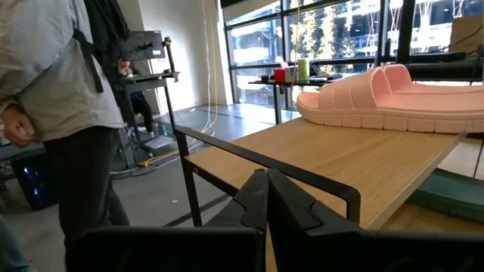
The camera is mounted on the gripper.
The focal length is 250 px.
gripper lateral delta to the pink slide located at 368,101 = Right 13.1 cm.
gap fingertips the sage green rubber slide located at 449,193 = 38.8 cm.
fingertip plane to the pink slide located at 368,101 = 17.8 cm.
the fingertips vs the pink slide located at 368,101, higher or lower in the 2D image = Lower.
